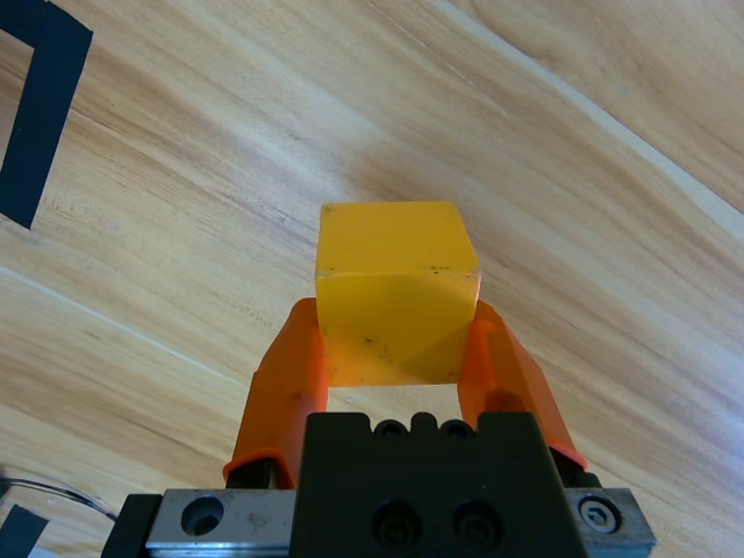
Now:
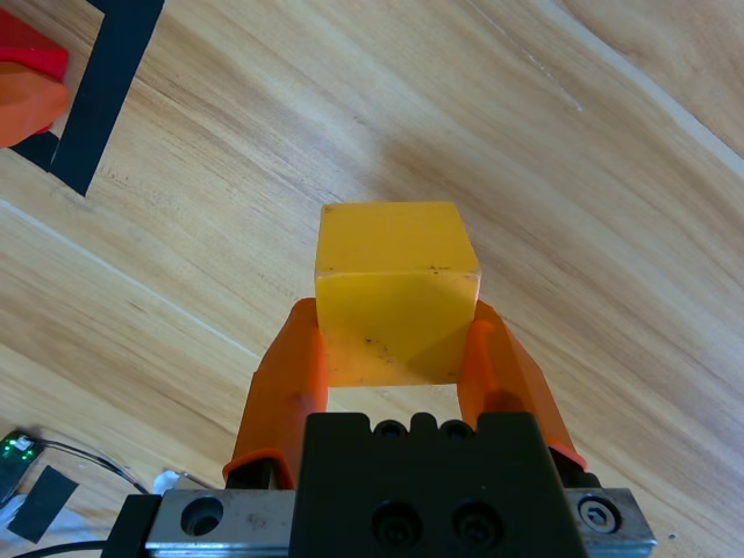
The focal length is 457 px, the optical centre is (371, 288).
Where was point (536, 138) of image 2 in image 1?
[466, 143]
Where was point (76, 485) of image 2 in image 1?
[46, 521]
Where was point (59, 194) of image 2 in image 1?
[4, 229]
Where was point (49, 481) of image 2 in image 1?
[17, 521]
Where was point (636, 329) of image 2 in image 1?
[580, 317]
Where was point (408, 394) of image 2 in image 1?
[371, 399]
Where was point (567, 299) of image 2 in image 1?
[513, 293]
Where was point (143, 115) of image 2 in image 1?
[82, 145]
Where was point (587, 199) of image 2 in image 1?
[520, 197]
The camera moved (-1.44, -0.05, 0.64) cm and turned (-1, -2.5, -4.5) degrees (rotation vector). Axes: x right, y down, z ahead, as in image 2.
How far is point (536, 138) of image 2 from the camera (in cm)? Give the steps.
Match in image 1: (466, 143)
Lens distortion: small
With the camera's turn undone = (466, 143) rotated by (1, 2.5, 4.5) degrees = (499, 141)
Parallax in x = 499 - 536 = -37 px
Pixels from centre = 499 - 371 = 128 px
Depth = (focal length × move right - pixels from centre × move ahead) / parallax = (457 × (-1.44) - 128 × 0.64) / (-37) = (-658.08 - 81.92) / (-37) = -740 / (-37) = 20.0 cm
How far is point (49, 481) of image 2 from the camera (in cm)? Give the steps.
Match in image 1: (17, 521)
Lens distortion: small
With the camera's turn undone = (17, 521) rotated by (1, 2.5, 4.5) degrees = (35, 477)
Parallax in x = 35 - 49 = -14 px
Pixels from centre = 35 - 371 = -336 px
Depth = (focal length × move right - pixels from centre × move ahead) / parallax = (457 × (-1.44) - (-336) × 0.64) / (-14) = (-658.08 - (-215.04)) / (-14) = -443.04 / (-14) = 31.6 cm
